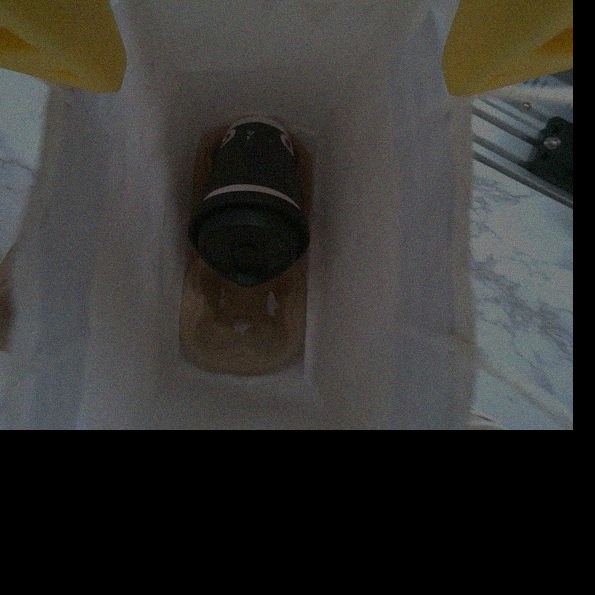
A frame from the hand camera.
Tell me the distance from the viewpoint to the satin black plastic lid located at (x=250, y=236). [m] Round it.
0.24 metres.
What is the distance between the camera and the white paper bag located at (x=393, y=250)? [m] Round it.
0.15 metres.
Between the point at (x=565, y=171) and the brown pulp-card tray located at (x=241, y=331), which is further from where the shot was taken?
The point at (x=565, y=171).
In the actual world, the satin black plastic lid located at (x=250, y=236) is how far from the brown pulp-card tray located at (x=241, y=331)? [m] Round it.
0.12 metres.
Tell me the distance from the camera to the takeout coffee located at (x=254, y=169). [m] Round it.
0.25 metres.
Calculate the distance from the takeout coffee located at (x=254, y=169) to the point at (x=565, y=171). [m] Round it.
0.36 metres.
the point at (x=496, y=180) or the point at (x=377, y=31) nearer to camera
The point at (x=377, y=31).
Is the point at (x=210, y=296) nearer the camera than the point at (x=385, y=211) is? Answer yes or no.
No.
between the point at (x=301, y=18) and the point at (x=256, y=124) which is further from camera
The point at (x=256, y=124).
